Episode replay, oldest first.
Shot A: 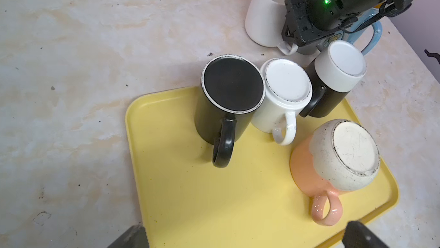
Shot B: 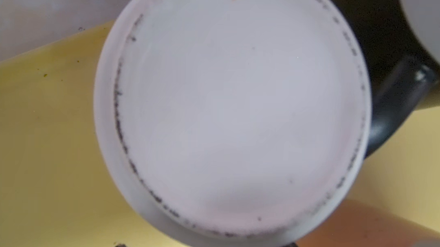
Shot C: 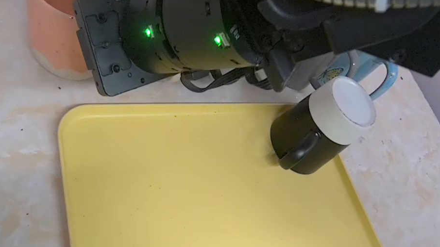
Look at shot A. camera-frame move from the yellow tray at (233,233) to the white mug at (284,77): 7cm to the right, 19cm up and 3cm forward
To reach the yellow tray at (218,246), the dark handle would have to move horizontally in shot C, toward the left.
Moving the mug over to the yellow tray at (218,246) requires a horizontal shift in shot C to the left.
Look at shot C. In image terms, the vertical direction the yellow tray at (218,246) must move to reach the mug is up.
